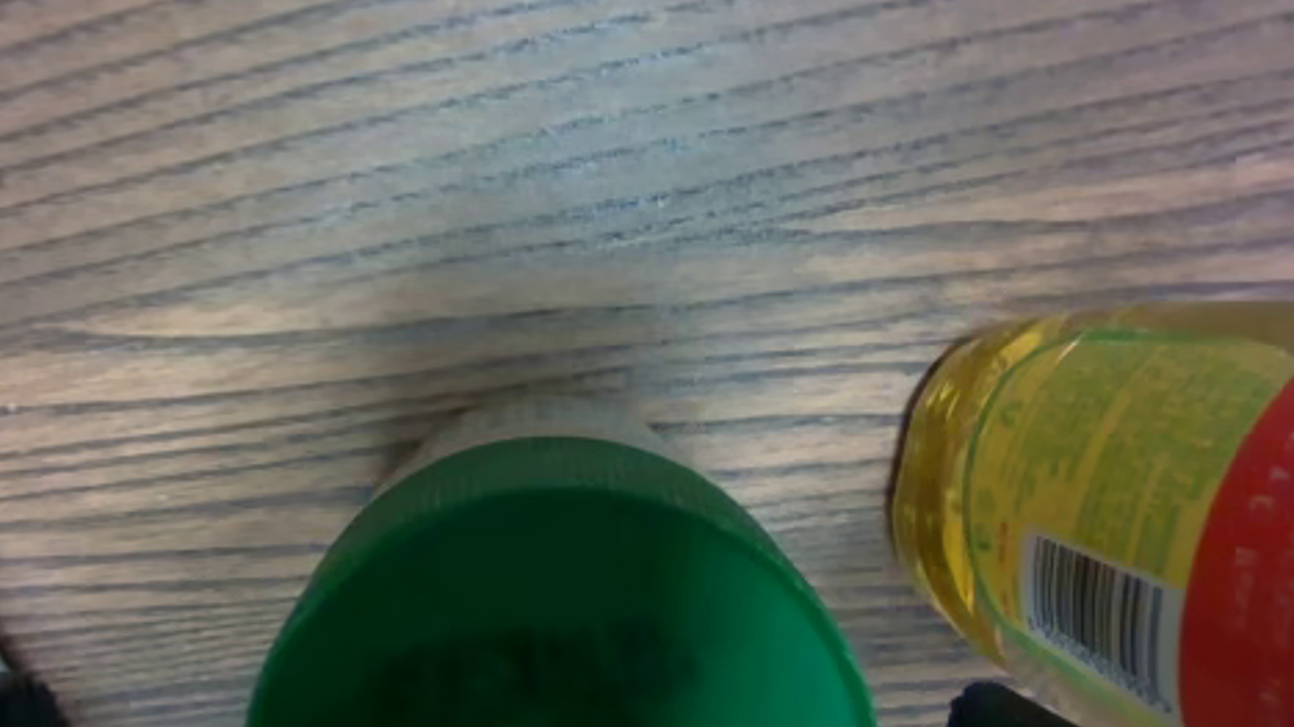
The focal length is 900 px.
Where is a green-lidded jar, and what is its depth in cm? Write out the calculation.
Location: (562, 714)
Edge pixels: (275, 648), (844, 648)
Apparent span = 844 - 275 = 569 px
Physical span ≈ 5.2 cm
Distance = focal length * physical span / apparent span = 900 * 5.2 / 569 = 8.2 cm
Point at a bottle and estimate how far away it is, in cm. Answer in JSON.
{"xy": [1151, 498], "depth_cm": 10.5}
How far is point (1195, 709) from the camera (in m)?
0.096
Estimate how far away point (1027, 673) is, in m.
0.137
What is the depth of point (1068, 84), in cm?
16.5
